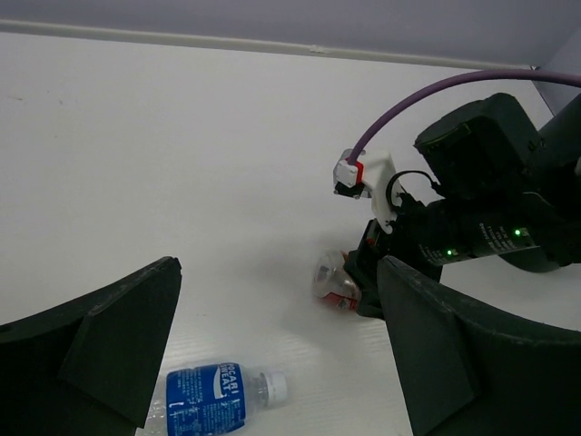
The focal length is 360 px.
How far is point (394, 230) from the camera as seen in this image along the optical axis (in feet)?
1.086

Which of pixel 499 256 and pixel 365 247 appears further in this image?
pixel 499 256

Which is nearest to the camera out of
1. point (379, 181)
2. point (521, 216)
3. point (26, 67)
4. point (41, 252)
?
point (521, 216)

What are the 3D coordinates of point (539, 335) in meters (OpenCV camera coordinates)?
(0.045, 0.020, 0.064)

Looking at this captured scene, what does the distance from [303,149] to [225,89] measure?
16.2cm

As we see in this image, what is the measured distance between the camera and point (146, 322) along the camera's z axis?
11.7 centimetres

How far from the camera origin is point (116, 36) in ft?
1.895

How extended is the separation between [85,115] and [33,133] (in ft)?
0.224

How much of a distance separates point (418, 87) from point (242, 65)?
33.7 cm

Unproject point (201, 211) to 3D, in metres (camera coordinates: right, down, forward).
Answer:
(-0.120, -0.016, 0.464)

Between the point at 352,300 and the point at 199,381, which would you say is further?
the point at 352,300

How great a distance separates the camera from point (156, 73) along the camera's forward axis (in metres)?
0.556

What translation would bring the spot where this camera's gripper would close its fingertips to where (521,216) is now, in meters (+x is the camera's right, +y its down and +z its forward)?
(0.172, -0.021, 0.106)

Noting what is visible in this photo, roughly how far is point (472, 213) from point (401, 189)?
8.2cm

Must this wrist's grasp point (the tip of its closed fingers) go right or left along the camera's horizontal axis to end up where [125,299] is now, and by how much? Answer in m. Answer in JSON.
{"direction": "left", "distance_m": 0.043}

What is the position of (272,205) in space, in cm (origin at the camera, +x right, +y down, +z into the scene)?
(-2.8, -2.4, 49.1)

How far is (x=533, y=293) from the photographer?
520 millimetres

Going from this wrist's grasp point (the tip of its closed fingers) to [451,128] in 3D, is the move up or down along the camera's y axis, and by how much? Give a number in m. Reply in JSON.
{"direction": "up", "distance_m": 0.085}

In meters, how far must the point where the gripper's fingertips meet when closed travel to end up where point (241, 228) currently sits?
0.322

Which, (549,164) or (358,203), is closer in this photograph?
(549,164)

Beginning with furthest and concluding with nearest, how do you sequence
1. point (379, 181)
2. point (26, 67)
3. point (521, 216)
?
point (26, 67) → point (379, 181) → point (521, 216)

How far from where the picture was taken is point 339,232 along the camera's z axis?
49.4 centimetres

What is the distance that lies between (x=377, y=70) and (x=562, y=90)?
452mm

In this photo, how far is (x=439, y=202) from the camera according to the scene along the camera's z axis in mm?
318

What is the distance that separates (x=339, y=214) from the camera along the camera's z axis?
50.8 cm

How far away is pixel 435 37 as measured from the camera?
0.709 m

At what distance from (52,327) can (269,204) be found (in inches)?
16.45
